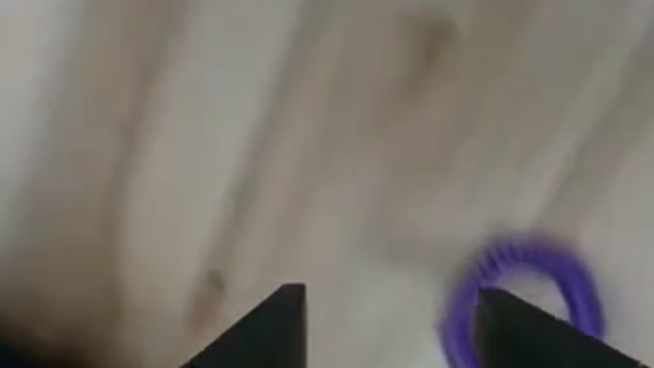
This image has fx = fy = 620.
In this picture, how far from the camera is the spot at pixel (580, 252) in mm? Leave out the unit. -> 181
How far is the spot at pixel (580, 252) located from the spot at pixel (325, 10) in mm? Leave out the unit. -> 103
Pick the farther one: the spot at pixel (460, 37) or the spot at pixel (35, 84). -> spot at pixel (35, 84)
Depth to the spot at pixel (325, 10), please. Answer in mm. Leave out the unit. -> 178
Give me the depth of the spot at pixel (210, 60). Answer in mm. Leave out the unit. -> 189
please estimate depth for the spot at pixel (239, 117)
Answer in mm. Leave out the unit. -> 192
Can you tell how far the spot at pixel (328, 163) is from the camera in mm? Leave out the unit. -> 190
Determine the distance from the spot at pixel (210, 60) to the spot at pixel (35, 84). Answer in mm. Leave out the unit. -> 62
